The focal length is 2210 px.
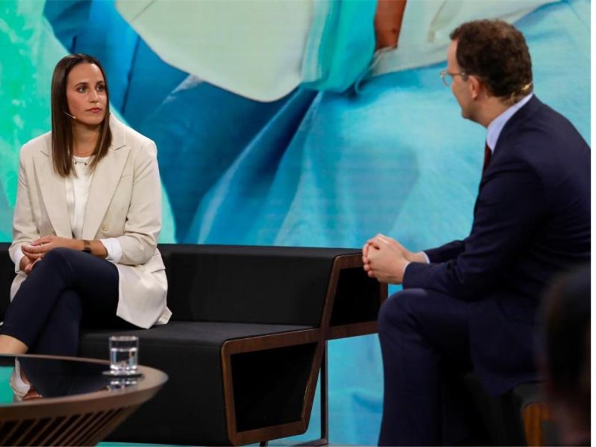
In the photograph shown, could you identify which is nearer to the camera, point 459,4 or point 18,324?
point 18,324

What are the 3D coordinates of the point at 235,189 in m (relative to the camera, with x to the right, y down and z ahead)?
(-0.27, -0.15, 9.40)

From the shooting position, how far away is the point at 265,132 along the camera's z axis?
9289 mm

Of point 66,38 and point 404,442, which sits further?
point 66,38

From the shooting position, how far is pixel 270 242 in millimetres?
9297

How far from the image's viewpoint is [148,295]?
26.0 feet

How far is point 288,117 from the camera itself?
9.23 metres

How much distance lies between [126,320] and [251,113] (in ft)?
5.88

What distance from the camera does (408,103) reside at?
29.1ft

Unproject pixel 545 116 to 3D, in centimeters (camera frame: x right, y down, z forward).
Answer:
(67, -29, 601)

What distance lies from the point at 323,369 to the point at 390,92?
127cm

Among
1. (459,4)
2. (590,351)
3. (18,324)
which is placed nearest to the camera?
(590,351)

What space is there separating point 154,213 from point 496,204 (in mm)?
2569

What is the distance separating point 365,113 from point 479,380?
323 centimetres

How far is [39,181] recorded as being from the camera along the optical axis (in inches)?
324

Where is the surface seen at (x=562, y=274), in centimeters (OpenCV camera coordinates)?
(69, 13, 580)

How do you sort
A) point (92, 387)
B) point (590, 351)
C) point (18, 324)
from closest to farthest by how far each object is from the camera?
point (590, 351)
point (92, 387)
point (18, 324)

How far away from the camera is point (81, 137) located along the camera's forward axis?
836cm

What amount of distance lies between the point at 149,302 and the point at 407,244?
1.43 m

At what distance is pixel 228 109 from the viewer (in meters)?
9.38

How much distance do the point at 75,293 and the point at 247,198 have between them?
187 centimetres

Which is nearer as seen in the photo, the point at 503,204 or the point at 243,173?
the point at 503,204

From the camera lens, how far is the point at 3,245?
874cm
